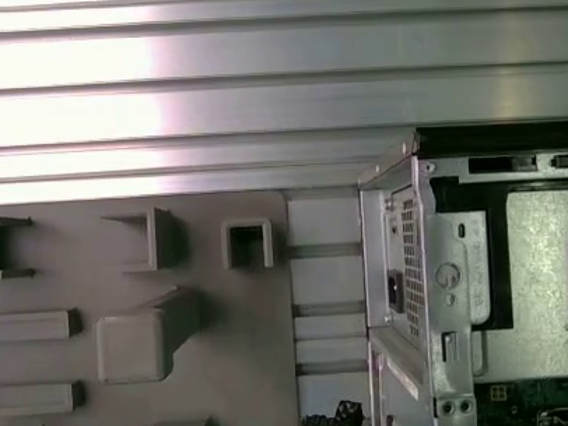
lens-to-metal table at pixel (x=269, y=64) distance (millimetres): 382
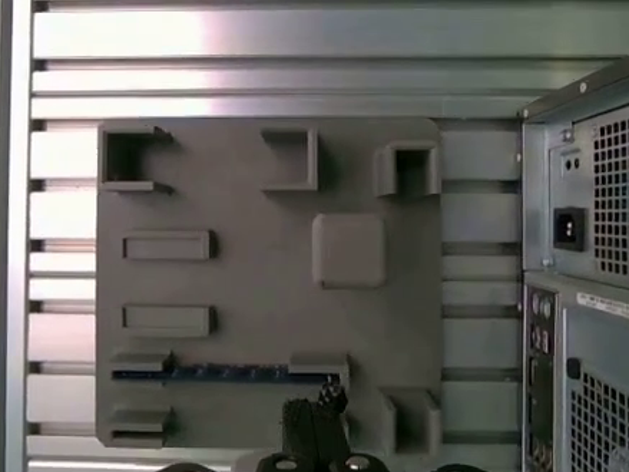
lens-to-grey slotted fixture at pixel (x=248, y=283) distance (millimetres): 357
